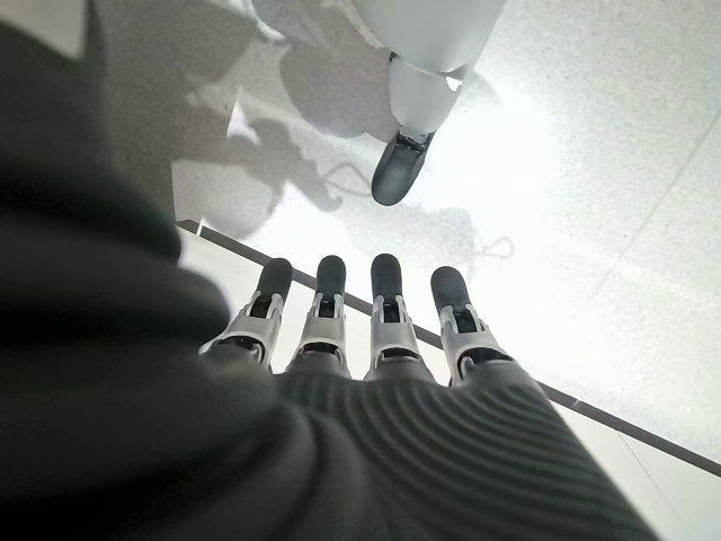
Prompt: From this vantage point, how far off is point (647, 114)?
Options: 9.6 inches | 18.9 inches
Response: 18.9 inches

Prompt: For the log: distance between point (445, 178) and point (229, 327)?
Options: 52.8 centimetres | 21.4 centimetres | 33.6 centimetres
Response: 52.8 centimetres

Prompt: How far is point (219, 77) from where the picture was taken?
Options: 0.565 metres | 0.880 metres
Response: 0.565 metres

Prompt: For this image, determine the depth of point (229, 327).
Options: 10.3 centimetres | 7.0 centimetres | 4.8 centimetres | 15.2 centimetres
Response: 10.3 centimetres

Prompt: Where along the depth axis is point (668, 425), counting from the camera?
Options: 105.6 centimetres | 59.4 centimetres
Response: 59.4 centimetres

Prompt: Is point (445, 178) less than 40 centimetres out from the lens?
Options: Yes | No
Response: No

